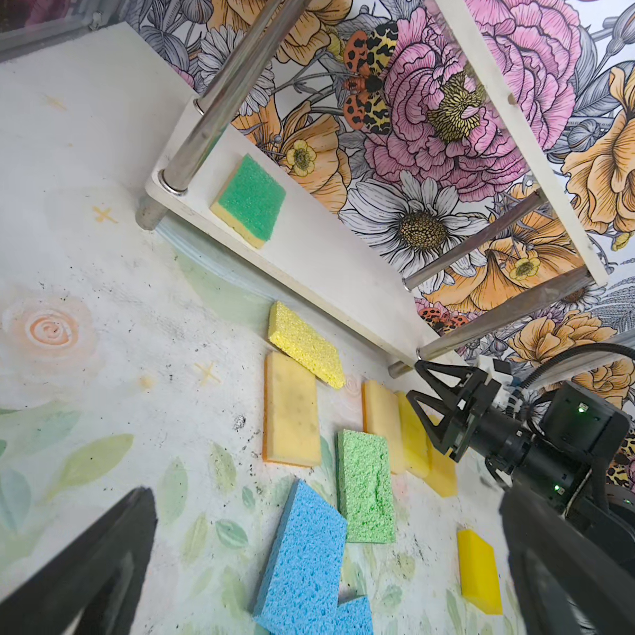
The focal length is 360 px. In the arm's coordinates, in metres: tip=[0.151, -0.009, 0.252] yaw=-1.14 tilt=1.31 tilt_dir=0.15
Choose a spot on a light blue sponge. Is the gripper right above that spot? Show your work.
Light blue sponge: at (352, 611)
Spot straight below the gripper: (41, 592)
Gap right in the picture ≈ 0.270 m
Gap up in the picture ≈ -0.002 m
Picture right, in the arm's axes = (cos(yaw), sin(yaw)) = (cos(-1.14), sin(-1.14)) = (0.418, -0.909)
Picture up, in the arm's axes = (-sin(yaw), cos(yaw)) = (0.909, 0.418)
Move = gap right × picture right + gap up × picture up = 0.270 × (0.418, -0.909) + (-0.002) × (0.909, 0.418) = (0.111, -0.246) m
Goal = tip + move = (0.151, -0.009) + (0.111, -0.246) = (0.262, -0.255) m
Length of the move = √(0.111² + (-0.246)²) = 0.270 m
Lined up (within 0.02 m)? 0.270 ≥ 0.02, so no
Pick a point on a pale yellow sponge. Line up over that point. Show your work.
Pale yellow sponge: at (296, 338)
Spot straight below the gripper: (41, 592)
Gap right in the picture ≈ 0.158 m
Gap up in the picture ≈ 0.245 m
Picture right, in the arm's axes = (cos(yaw), sin(yaw)) = (cos(-1.14), sin(-1.14)) = (0.418, -0.909)
Picture up, in the arm's axes = (-sin(yaw), cos(yaw)) = (0.909, 0.418)
Move = gap right × picture right + gap up × picture up = 0.158 × (0.418, -0.909) + 0.245 × (0.909, 0.418) = (0.289, -0.041) m
Goal = tip + move = (0.151, -0.009) + (0.289, -0.041) = (0.440, -0.050) m
Length of the move = √(0.289² + (-0.041)²) = 0.292 m
Lined up before moving (within 0.02 m)? 0.292 ≥ 0.02, so no
